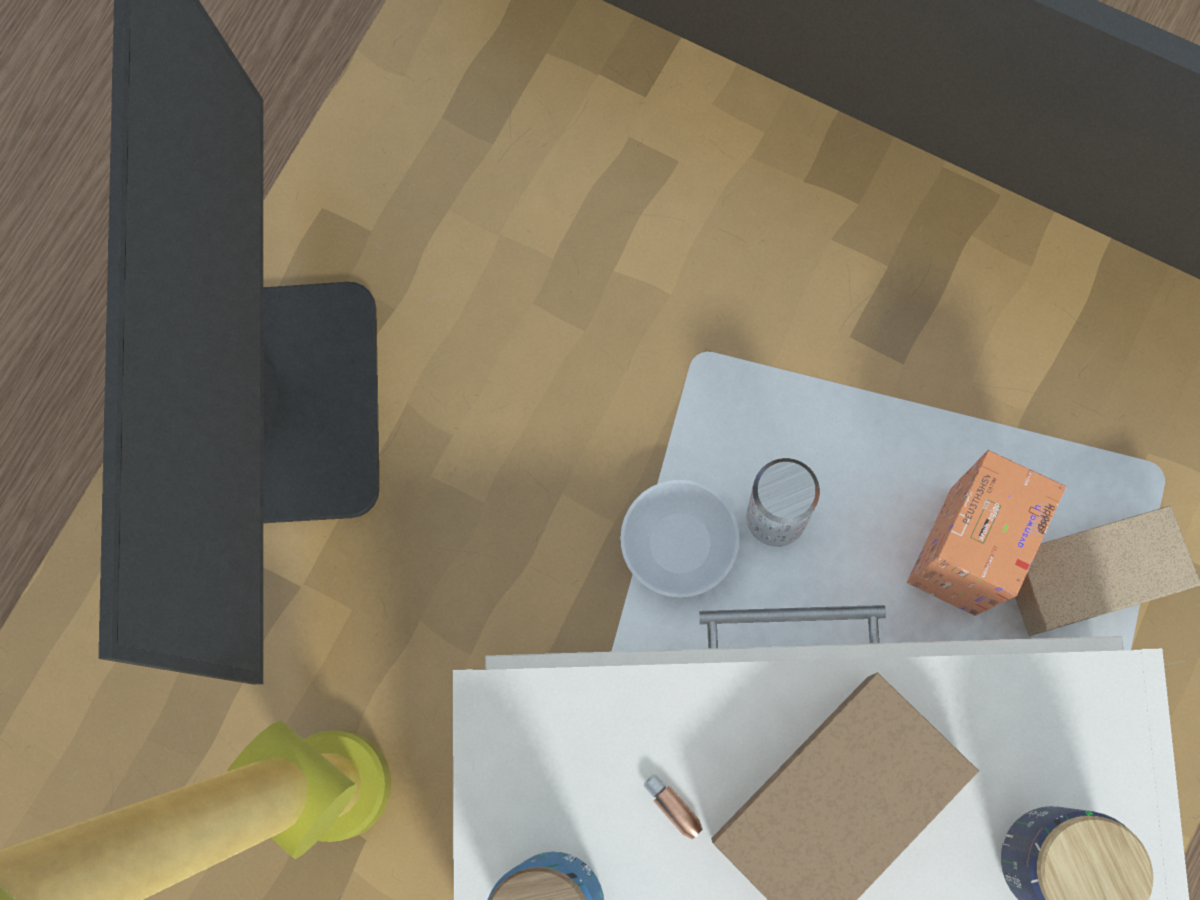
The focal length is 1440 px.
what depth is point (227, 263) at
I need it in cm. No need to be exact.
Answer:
115
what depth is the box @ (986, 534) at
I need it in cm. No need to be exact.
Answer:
109
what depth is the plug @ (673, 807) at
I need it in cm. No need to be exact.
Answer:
104
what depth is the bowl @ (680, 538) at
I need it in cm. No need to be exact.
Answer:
127
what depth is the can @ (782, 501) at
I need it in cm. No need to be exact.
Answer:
114
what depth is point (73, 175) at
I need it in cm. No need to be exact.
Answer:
239
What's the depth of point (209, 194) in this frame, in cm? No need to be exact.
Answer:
111
